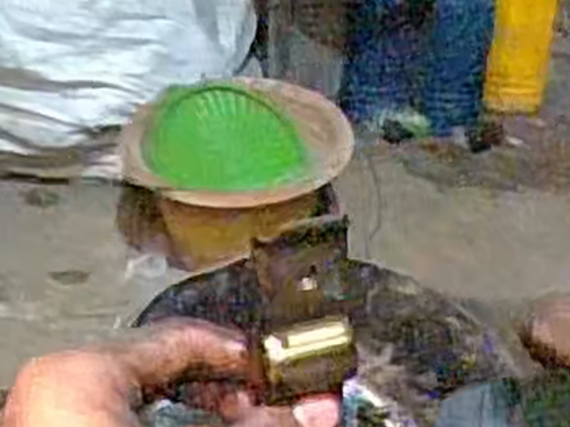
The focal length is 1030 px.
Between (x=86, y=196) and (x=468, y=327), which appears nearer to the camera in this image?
(x=468, y=327)

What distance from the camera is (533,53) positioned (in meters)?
1.47

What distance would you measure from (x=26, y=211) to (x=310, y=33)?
443 millimetres

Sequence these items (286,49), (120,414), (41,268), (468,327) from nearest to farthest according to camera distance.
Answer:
(120,414) < (468,327) < (41,268) < (286,49)

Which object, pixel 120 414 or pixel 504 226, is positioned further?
pixel 504 226

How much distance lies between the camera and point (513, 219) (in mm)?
1301

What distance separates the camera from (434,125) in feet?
4.79

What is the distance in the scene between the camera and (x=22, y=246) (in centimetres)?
124.7

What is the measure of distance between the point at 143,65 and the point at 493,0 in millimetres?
514

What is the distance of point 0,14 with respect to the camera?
4.094ft

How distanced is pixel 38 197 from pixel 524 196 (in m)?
0.62

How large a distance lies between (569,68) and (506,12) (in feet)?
0.82

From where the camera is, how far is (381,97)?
1443 millimetres

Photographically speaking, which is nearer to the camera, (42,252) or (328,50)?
(42,252)

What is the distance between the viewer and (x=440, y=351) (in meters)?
0.48

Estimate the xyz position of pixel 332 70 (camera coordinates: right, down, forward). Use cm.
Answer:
(6.6, -19.9, 142.4)

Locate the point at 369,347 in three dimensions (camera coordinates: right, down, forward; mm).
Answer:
(41, 65, 506)

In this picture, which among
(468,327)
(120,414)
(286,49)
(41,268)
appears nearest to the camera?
(120,414)

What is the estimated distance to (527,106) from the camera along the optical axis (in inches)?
58.85

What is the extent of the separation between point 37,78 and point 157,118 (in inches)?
7.52

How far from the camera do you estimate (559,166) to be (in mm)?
1372

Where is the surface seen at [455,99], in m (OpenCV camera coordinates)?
(0.241, -0.161, 1.448)

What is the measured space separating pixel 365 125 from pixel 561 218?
31.9 cm
